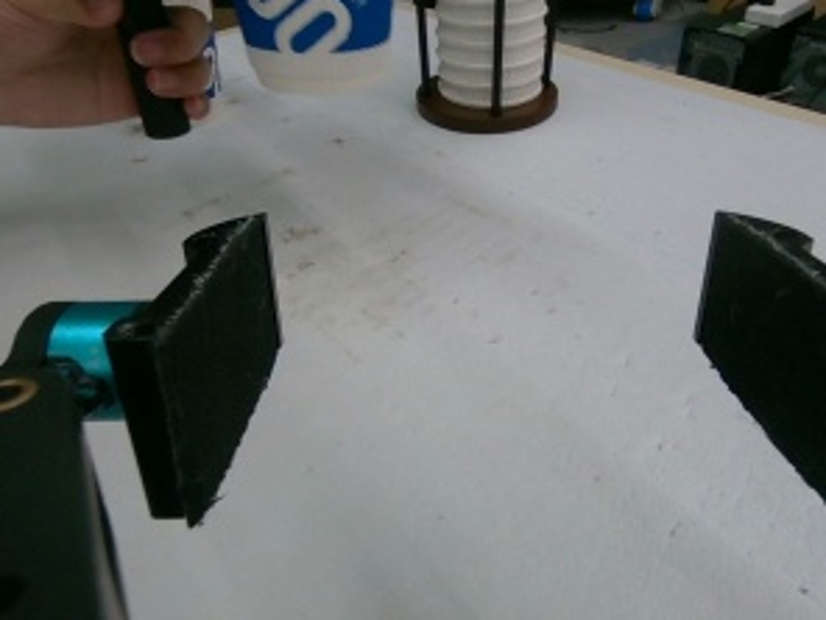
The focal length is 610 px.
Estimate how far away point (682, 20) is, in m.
2.771
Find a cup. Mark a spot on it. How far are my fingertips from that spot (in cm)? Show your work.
Where the fingertips would meet: at (488, 319), depth ~ 11.2 cm
Cup: at (316, 12), depth ~ 22.1 cm
Forward = object depth - fingertip depth = 22.1 - 11.2 = 10.9 cm
Right of the fingertips ~ -5.4 cm
Down from the fingertips ~ -10.6 cm
Total distance = sqrt(forward**2 + right**2 + down**2) = sqrt(10.9**2 + (-5.4)**2 + (-10.6)**2) = 16.1 cm
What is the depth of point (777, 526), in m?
0.194
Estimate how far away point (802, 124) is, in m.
0.418
